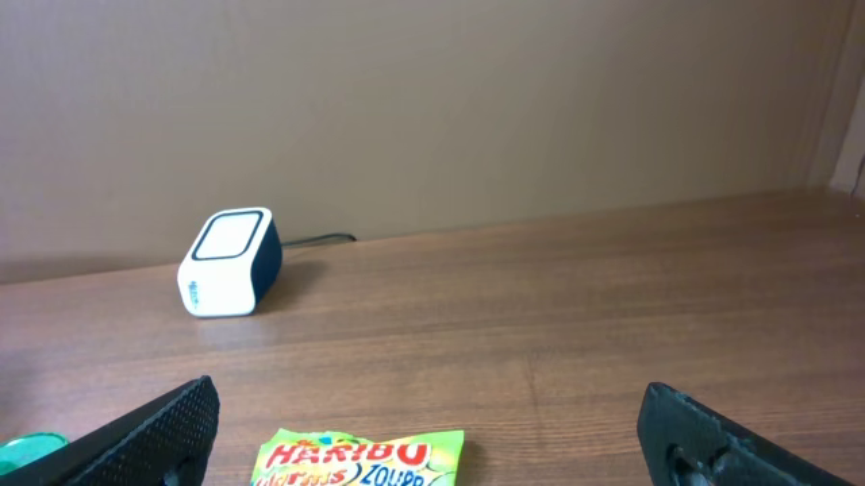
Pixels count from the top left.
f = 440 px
The scanner at (229,262) width?

0.110 m

What depth would a depth sensor at the camera report for the scanner at (229,262)?

It's about 0.482 m away.

